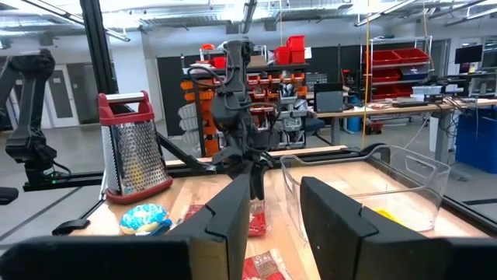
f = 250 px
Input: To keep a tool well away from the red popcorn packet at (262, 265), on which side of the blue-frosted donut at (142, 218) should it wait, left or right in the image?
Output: Left.
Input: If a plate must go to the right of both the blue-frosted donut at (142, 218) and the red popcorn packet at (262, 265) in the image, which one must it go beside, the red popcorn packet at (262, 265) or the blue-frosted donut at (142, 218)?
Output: The red popcorn packet.
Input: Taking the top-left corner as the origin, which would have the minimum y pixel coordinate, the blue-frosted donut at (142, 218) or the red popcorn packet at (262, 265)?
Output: The blue-frosted donut.
